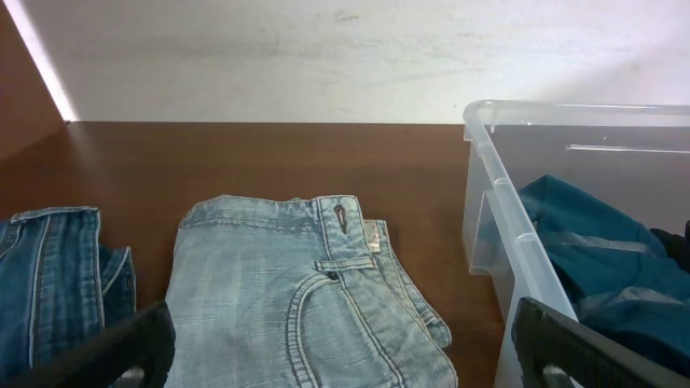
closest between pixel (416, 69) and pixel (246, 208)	Pixel (246, 208).
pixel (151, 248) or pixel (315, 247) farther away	Pixel (151, 248).
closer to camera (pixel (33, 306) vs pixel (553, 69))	Pixel (33, 306).
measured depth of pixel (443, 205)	419 mm.
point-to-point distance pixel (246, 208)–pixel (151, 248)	129 mm.
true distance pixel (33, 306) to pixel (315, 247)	203 mm.
